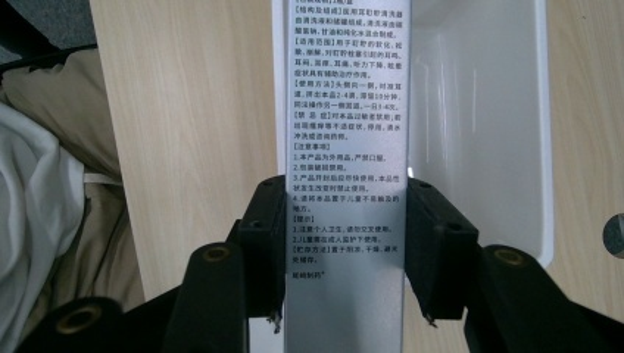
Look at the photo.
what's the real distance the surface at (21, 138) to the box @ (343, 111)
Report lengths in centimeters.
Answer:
45.7 cm
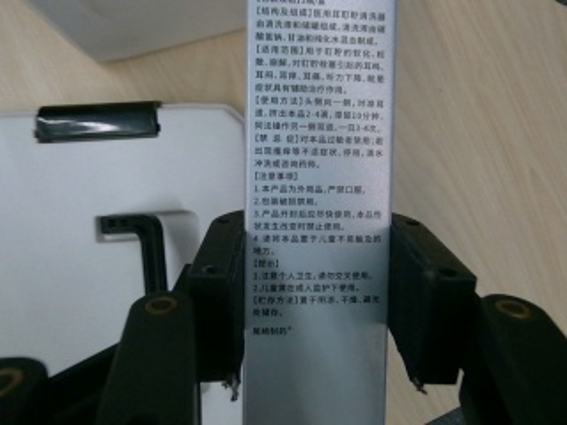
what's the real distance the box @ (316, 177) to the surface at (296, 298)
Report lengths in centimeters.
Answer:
2.9 cm
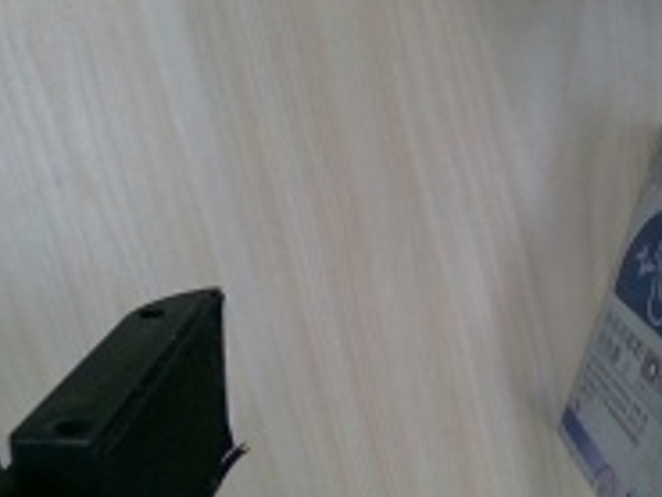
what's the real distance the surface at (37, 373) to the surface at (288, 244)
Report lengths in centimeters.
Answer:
10.9 cm
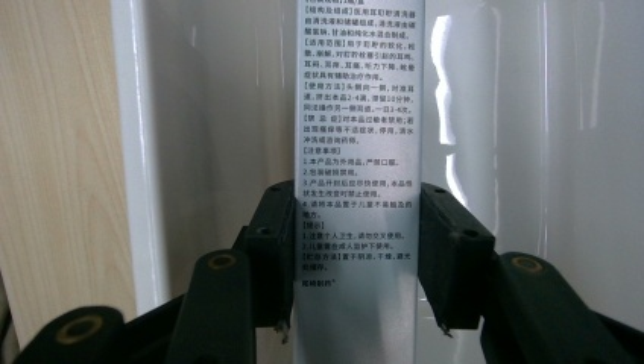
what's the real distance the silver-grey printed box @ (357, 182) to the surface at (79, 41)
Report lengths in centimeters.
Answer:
20.6 cm
